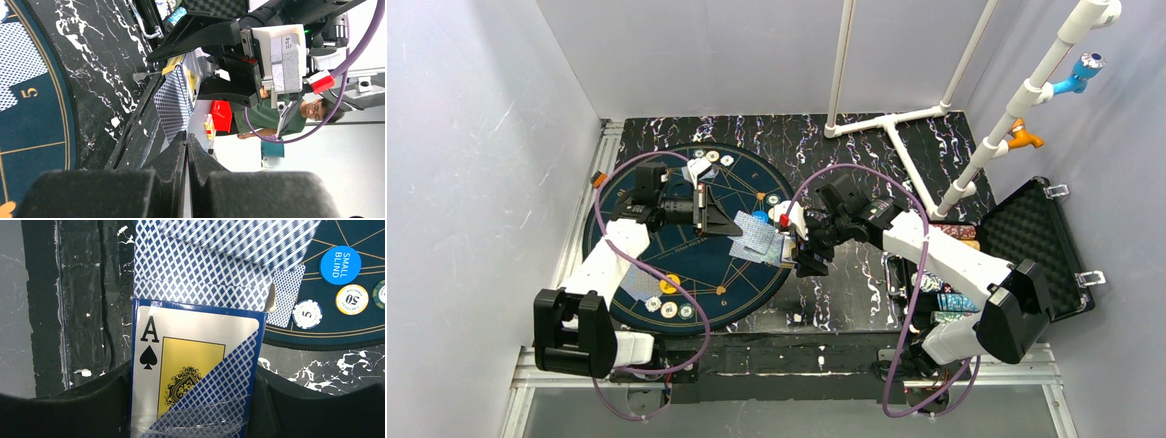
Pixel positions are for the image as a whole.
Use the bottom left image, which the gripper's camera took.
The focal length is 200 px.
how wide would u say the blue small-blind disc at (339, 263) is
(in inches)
Approximately 2.0 in.

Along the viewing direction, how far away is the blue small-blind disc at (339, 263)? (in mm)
It's roughly 254 mm from the lens.

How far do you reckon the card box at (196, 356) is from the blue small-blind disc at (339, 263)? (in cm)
About 26.7 cm, straight-line.

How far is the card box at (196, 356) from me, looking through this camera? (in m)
I'd estimate 0.097 m.

